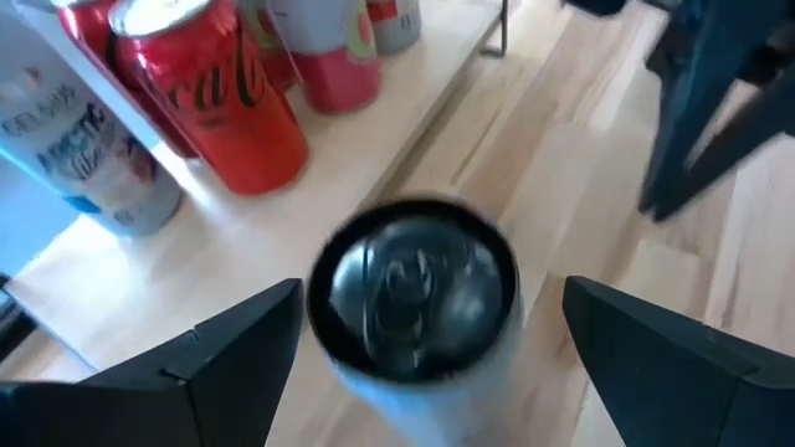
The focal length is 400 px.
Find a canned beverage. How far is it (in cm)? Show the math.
Location: (67, 140)
Opposite edges: (29, 171), (100, 100)
Size in pixels = √((100 − 29)² + (171 − 100)²) = 100 px
Physical size ≈ 5.3 cm
Depth = focal length × physical size / size in pixels = 400 × 5.3 / 100 = 21.2 cm
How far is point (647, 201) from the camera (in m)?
0.150
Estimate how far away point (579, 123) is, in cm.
33.1
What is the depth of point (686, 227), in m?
0.264
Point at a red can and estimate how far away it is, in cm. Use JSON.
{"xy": [87, 19], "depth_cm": 21.7}
